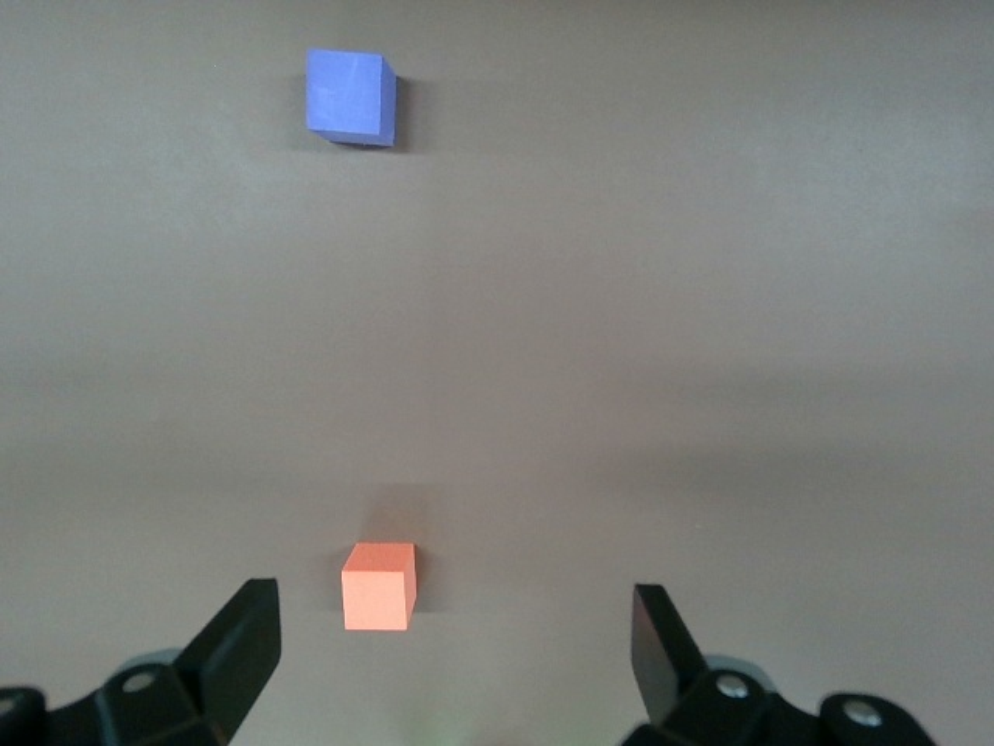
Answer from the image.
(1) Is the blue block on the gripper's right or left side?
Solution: left
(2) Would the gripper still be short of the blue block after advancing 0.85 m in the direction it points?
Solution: no
